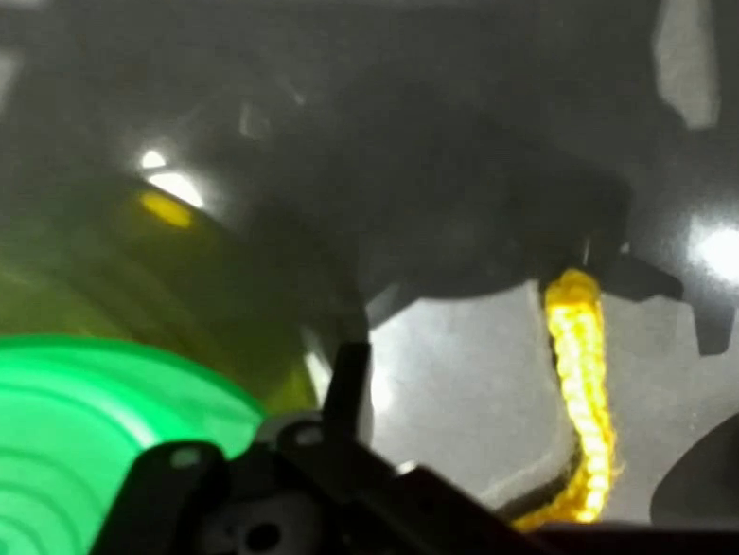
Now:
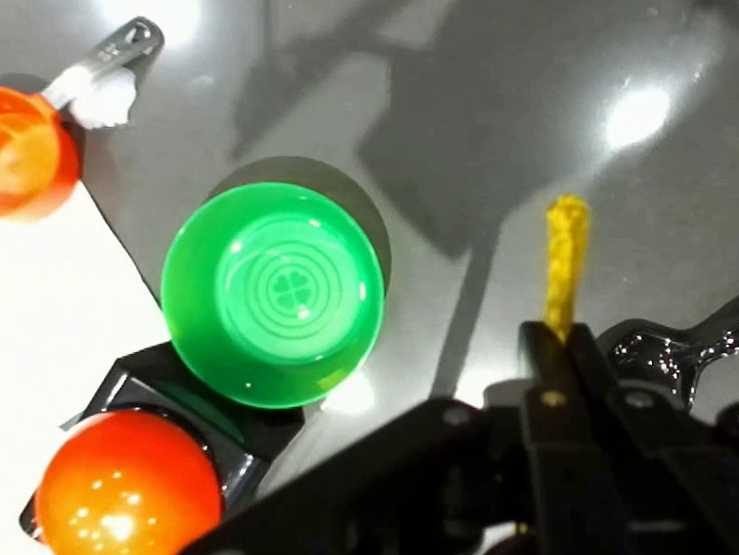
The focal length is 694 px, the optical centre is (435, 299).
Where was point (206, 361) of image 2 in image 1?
out of view
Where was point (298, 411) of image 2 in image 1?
out of view
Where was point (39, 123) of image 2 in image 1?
out of view
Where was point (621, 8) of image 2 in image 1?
out of view
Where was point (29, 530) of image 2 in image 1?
out of view
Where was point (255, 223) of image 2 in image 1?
out of view
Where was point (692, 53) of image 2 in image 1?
out of view
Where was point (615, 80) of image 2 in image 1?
out of view
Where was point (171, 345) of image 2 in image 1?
out of view
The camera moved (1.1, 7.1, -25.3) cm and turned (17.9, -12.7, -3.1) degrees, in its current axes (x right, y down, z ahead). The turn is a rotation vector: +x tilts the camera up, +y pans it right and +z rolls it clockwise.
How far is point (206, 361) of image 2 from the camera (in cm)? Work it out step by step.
Same point in image 1: out of view, so can't triangulate
Estimated depth ≈ 37.5 cm
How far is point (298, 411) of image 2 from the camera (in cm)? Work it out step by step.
Same point in image 1: out of view, so can't triangulate
Estimated depth ≈ 39.9 cm
